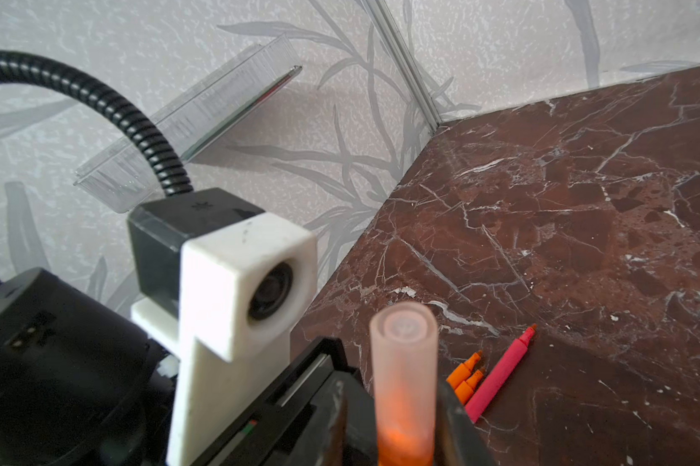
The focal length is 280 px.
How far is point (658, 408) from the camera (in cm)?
23.1
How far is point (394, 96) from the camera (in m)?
0.763
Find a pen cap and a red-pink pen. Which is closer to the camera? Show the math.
Pen cap: at (403, 416), depth ≈ 6.8 cm
Red-pink pen: at (494, 381), depth ≈ 30.0 cm
Depths: 6.8 < 30.0
Closer to the camera: pen cap
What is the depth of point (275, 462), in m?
0.095
